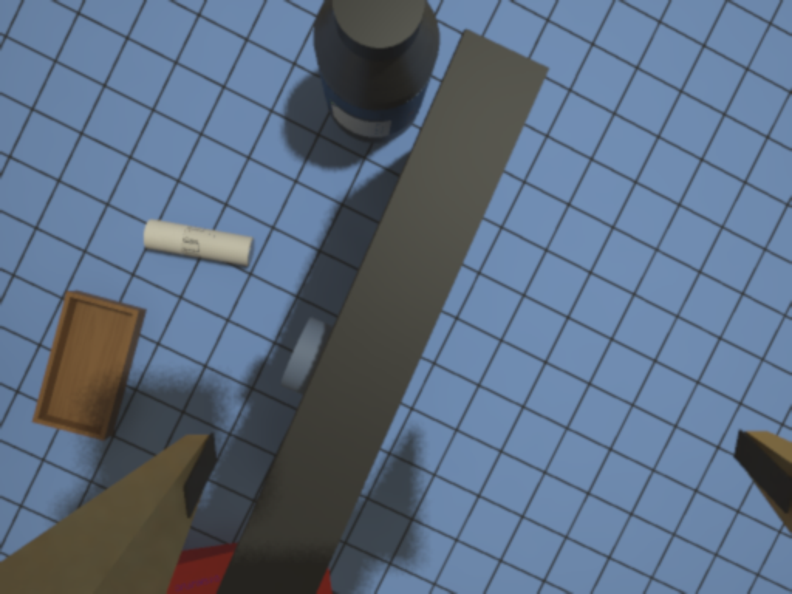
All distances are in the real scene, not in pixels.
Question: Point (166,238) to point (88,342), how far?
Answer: 7 cm

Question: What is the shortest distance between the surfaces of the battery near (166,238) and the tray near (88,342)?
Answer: 3 cm

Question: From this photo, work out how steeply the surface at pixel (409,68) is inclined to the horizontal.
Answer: 63°

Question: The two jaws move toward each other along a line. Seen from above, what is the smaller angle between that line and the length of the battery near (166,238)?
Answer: 10°

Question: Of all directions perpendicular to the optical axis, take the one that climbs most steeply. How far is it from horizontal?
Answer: 4°

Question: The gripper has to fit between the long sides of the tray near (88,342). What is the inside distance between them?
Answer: 3 cm

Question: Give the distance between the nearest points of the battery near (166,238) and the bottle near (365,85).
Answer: 7 cm

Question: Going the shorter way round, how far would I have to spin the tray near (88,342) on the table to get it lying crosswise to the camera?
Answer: 74°

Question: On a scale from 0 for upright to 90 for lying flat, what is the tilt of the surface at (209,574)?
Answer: 77°

